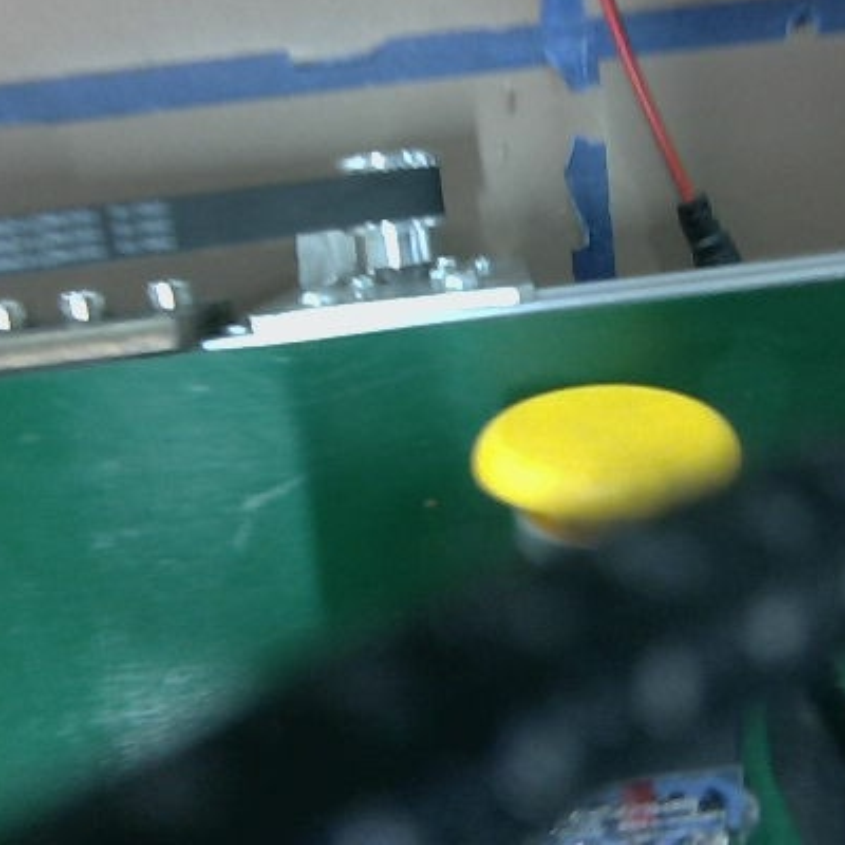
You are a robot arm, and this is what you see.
[request] How long is a straight line from the fingertips to the yellow button at 588,459?
[reply] Approximately 40 mm.
